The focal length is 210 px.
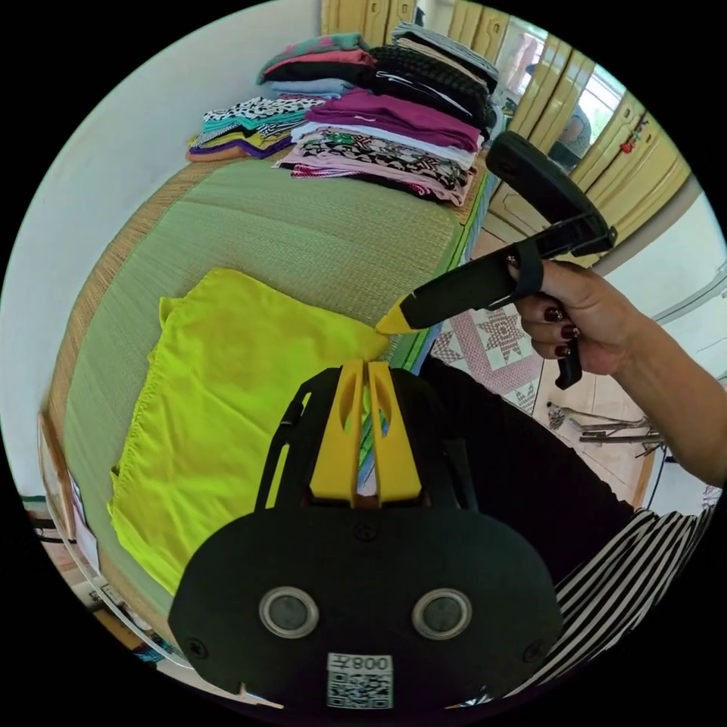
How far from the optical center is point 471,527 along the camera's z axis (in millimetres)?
45

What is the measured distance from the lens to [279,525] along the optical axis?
0.046 meters

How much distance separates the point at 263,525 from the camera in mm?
46

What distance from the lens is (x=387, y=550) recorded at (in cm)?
4.2

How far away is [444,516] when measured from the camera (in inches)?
1.92

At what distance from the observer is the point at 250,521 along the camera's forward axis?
46 millimetres

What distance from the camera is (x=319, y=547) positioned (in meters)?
0.042
